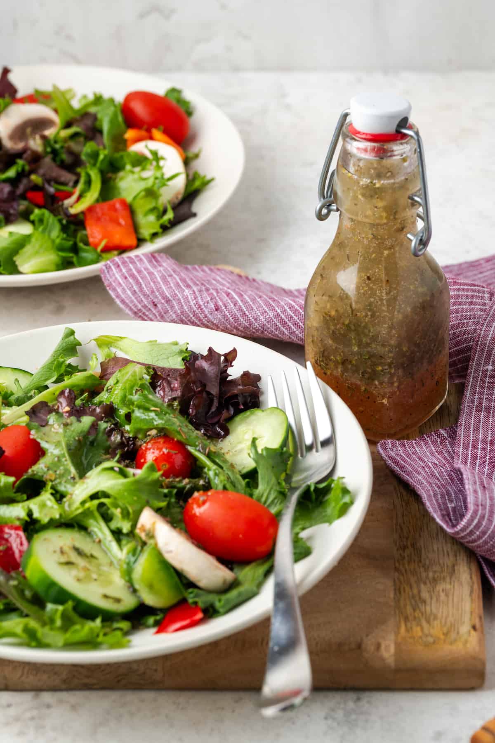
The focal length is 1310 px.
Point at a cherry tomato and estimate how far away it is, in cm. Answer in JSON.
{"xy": [231, 525], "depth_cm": 54.6}
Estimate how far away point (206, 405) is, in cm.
63.4
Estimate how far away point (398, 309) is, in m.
0.62
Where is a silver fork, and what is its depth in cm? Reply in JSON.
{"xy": [287, 608], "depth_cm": 50.4}
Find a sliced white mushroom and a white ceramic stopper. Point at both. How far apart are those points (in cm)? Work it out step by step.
Sliced white mushroom: pixel (184, 553), depth ≈ 53.0 cm
White ceramic stopper: pixel (378, 112), depth ≈ 56.8 cm
Offset across the image ≈ 20.3 cm
Depth offset = 56.8 - 53.0 = 3.8 cm
Straight-line distance = √(offset across the image² + depth offset²) = √(20.3² + 3.8²) = 20.7 cm
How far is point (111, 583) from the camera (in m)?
0.54
